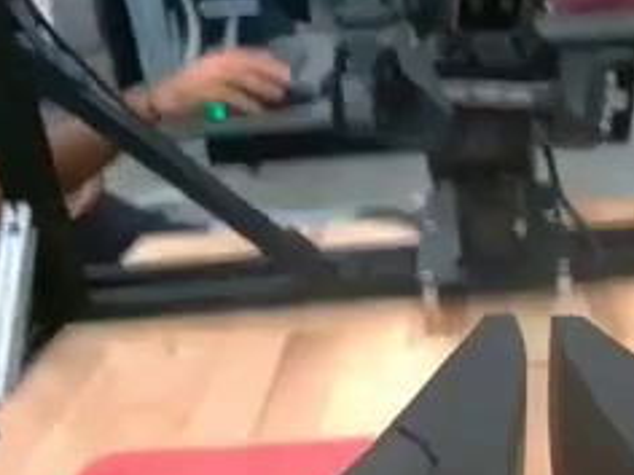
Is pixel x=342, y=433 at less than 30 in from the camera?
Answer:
Yes.
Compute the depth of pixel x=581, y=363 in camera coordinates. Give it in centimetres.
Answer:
8.7 cm.
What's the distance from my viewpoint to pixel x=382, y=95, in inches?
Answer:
19.8 in.
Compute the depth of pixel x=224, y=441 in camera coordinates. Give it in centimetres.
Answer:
56.3 cm.
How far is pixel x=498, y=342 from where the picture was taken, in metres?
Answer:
0.093 m.
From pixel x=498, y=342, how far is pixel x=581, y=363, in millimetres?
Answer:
10 mm.
